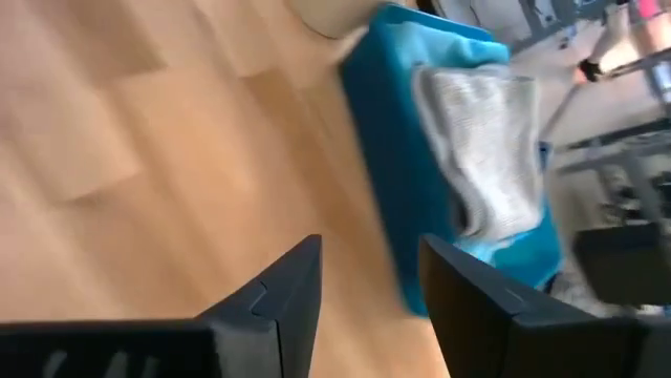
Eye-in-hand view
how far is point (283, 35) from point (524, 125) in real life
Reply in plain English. Around 22.8 centimetres.
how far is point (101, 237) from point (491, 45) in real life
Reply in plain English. Around 34.5 centimetres.
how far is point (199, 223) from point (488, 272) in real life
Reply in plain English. Around 16.7 centimetres.
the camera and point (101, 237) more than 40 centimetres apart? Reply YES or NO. NO.
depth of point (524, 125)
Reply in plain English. Roughly 31.1 centimetres.
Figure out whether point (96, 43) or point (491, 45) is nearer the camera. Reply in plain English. Pretty sure it's point (96, 43).
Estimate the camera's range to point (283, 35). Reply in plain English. That's 27.1 centimetres.
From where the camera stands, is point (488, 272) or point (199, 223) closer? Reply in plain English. I'd say point (488, 272).
